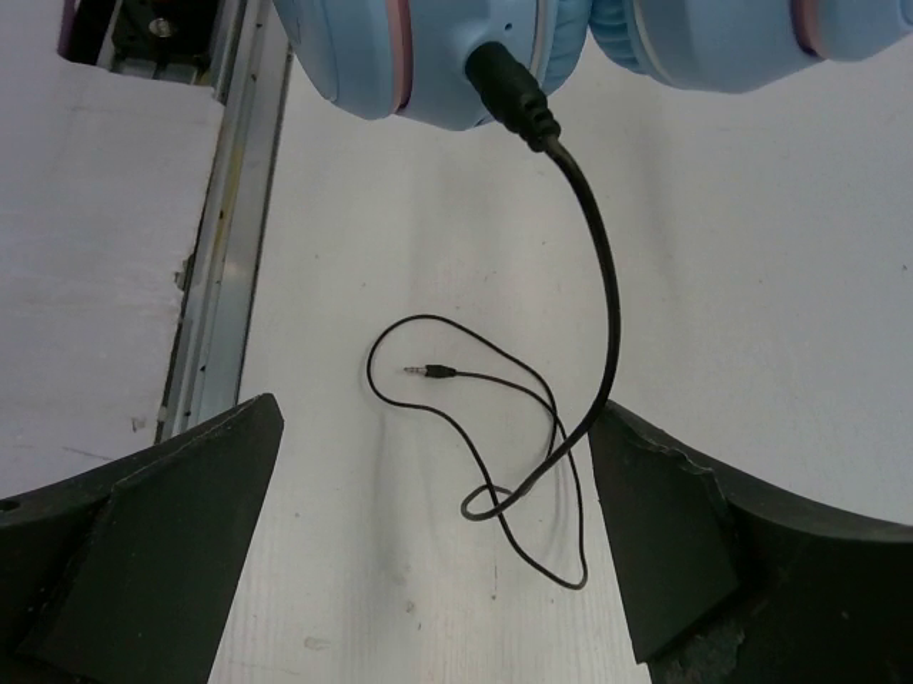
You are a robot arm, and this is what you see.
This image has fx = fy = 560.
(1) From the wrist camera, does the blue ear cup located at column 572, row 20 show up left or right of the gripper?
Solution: Right.
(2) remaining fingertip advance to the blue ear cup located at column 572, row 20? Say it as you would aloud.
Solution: Three centimetres.
